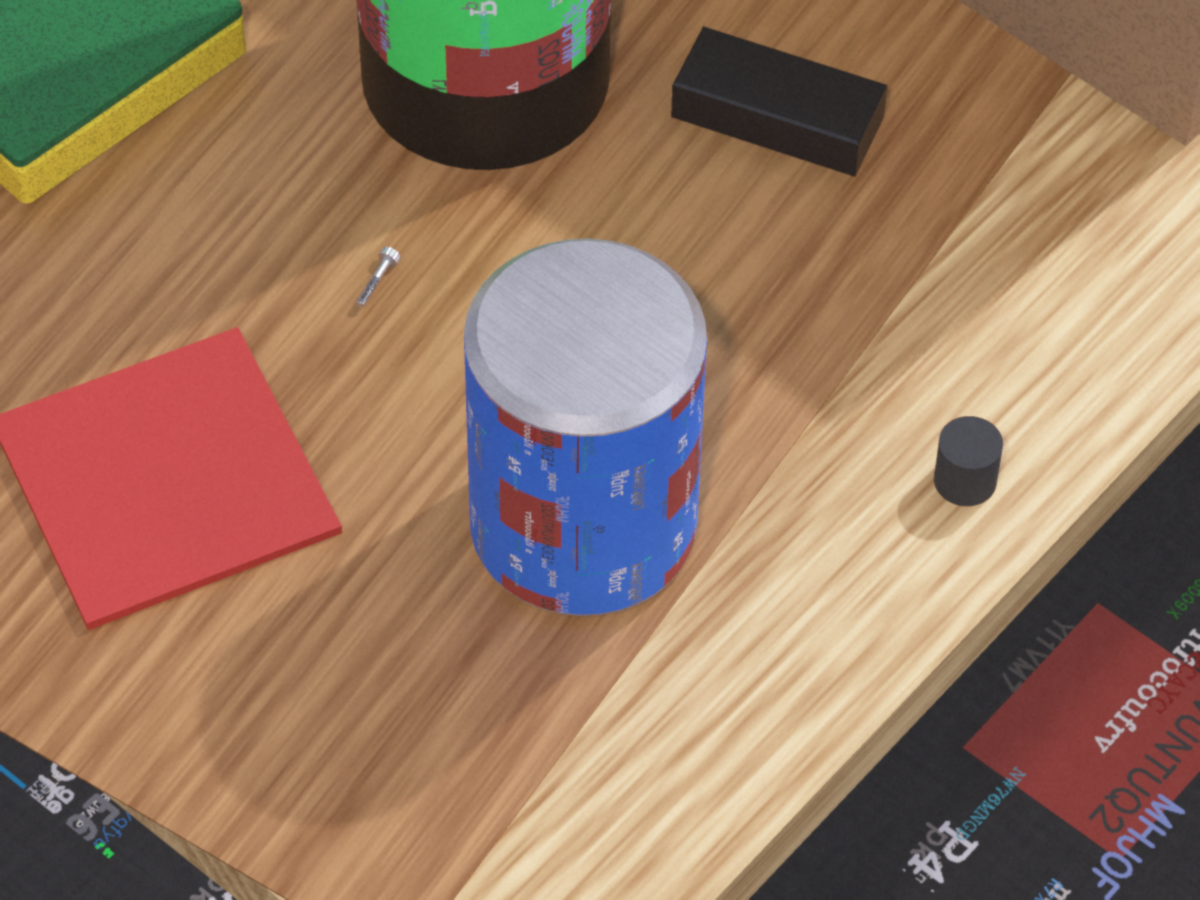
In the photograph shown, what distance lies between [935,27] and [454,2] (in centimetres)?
20.1

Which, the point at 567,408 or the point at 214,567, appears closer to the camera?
the point at 567,408

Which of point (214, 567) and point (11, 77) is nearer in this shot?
point (214, 567)

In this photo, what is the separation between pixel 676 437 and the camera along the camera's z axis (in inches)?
48.10

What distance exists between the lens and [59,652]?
50.29 inches

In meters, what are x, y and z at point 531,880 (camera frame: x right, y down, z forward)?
(-0.021, 0.133, 1.233)

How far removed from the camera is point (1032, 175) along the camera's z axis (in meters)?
1.393

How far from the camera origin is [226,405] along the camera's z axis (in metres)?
1.327

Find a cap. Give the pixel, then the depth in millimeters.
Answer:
[968, 461], 1297 millimeters

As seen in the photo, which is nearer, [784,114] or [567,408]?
[567,408]

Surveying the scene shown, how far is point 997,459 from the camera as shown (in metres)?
1.298

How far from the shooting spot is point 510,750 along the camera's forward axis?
1258 mm

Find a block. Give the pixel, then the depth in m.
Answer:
(778, 101), 1.384 m

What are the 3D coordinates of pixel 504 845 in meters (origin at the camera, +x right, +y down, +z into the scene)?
(-0.030, 0.123, 1.240)

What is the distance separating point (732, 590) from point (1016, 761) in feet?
2.526

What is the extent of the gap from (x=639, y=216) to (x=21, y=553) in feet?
0.805

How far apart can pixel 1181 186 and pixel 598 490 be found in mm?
283

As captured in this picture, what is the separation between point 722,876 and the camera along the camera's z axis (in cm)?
123.5

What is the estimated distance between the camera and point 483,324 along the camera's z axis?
1.216 m
